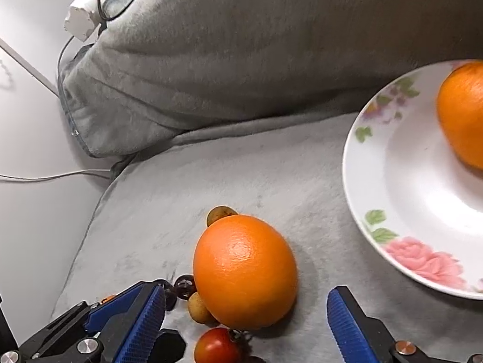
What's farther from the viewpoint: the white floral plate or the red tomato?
the red tomato
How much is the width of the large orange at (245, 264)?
6 centimeters
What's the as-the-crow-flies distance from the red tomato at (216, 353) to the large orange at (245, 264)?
6 centimeters
